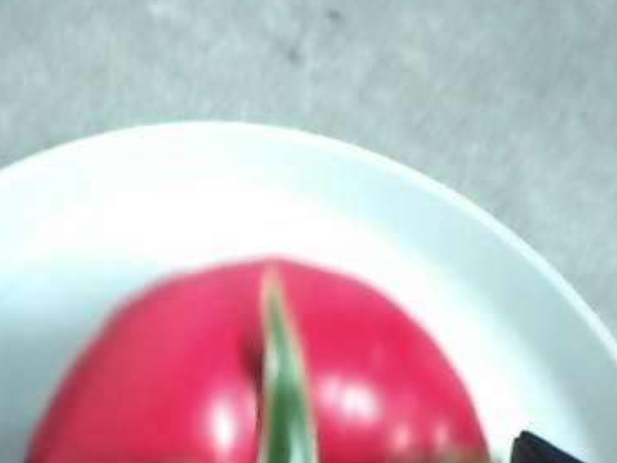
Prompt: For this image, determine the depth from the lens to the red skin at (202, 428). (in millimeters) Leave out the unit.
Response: 96

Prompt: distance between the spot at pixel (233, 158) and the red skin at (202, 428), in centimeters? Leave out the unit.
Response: 10.6

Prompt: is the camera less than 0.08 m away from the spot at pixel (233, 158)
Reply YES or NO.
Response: NO

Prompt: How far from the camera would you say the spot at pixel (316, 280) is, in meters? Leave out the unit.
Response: 0.116

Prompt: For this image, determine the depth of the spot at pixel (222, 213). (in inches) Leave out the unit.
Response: 7.5

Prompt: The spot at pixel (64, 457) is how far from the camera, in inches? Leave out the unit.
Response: 3.9

